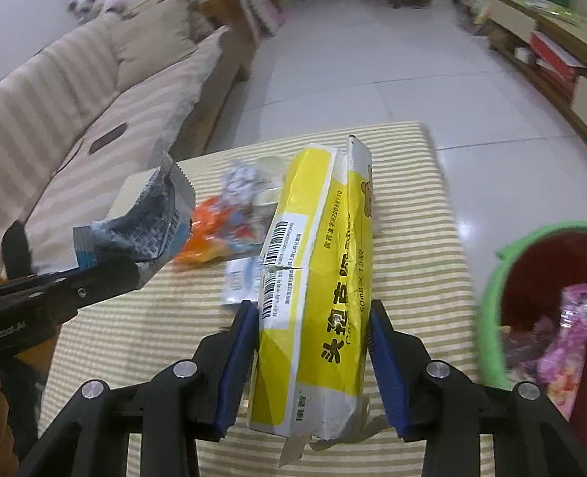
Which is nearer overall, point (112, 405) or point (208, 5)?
point (112, 405)

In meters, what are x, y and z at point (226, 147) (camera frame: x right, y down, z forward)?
(-0.307, -0.413, 1.377)

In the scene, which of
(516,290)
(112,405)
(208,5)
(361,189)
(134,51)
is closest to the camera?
(112,405)

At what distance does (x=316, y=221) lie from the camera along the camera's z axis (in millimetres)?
123

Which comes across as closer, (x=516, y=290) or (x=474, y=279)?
(x=516, y=290)

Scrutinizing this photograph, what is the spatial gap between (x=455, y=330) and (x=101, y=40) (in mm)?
1859

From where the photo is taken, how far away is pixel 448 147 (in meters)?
1.00

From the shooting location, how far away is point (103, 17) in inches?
48.62

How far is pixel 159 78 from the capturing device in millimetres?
1202

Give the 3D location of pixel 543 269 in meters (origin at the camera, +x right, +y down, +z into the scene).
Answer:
(0.271, 0.036, 0.266)

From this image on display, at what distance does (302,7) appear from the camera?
2.94 meters

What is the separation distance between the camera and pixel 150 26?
4.027ft

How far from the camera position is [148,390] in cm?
7.0

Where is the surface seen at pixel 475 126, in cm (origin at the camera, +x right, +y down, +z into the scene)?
(70.4, -43.6, 103.0)

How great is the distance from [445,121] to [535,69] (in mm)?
649

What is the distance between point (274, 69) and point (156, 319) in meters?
1.89

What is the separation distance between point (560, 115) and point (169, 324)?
1573 mm

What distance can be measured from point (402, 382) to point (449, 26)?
256.1cm

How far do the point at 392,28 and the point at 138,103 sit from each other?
186.6 centimetres

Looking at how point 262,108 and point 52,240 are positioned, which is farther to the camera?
point 262,108

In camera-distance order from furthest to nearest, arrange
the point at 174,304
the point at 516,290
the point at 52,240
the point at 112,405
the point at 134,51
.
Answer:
the point at 134,51 → the point at 52,240 → the point at 174,304 → the point at 516,290 → the point at 112,405

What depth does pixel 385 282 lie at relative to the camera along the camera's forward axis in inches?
11.75

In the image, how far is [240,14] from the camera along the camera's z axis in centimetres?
187.5
